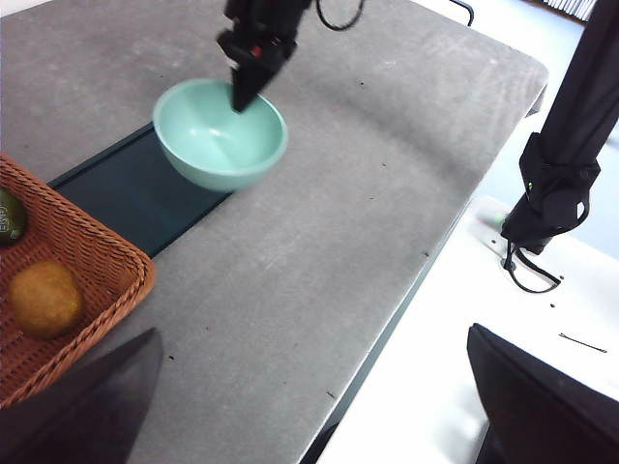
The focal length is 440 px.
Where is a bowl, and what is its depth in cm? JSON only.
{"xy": [222, 149], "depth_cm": 55.5}
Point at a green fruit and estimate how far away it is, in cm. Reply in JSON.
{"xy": [14, 217], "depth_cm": 44.0}
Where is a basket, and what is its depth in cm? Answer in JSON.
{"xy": [114, 275], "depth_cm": 43.7}
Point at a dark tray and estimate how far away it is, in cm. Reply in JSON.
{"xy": [128, 186], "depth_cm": 54.2}
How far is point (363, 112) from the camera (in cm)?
71.3
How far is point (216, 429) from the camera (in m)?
0.394
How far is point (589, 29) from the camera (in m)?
0.404
